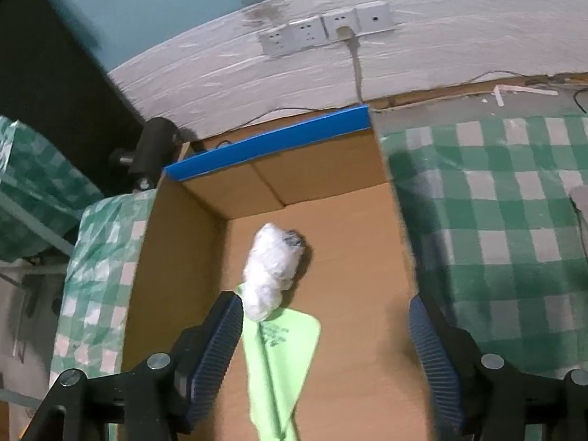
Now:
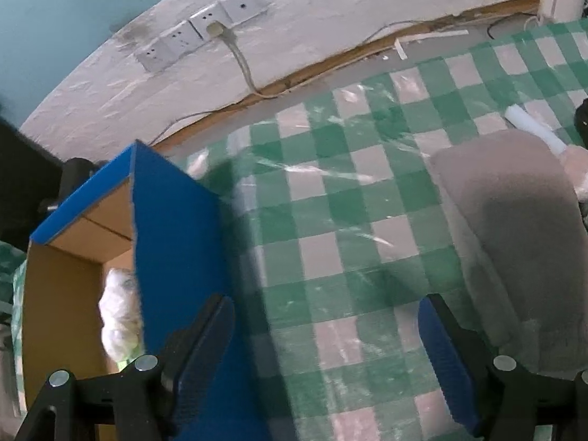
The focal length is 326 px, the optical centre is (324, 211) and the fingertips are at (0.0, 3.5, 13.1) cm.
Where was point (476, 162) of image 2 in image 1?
out of view
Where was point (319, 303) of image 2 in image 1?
[494, 285]
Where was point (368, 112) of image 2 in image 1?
[527, 143]
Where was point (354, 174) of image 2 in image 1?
[518, 190]
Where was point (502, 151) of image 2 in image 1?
out of view
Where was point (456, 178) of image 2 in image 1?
out of view
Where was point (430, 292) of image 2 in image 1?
[568, 291]
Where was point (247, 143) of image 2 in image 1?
[428, 141]
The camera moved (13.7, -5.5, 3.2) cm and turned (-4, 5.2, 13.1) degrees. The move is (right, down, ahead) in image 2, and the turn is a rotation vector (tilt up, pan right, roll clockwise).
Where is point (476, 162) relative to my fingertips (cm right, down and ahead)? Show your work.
Match in image 1: out of view, so can't triangulate
Depth ≈ 23.0 cm
Right of the camera ≈ 11.8 cm
Down from the camera ≈ -3.8 cm
From the fingertips = (right, down, depth) - fingertips = (11.8, -3.8, 23.0) - (0.0, 3.5, 13.1) = (11.8, -7.3, 9.9) cm
Would closing now pinch that exact spot? no
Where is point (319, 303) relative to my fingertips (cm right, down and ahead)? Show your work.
Match in image 1: (494, 285)
Lens distortion: too large to triangulate
Depth ≈ 23.7 cm
Right of the camera = (x - centre x) · depth / focal length = (319 - 324) · 23.7 / 326 = -0.4 cm
Down from the camera = (y - centre y) · depth / focal length = (303 - 211) · 23.7 / 326 = 6.7 cm
From the fingertips = (right, down, depth) - fingertips = (-0.4, 6.7, 23.7) - (0.0, 3.5, 13.1) = (-0.4, 3.2, 10.6) cm
Would closing now pinch that exact spot? no
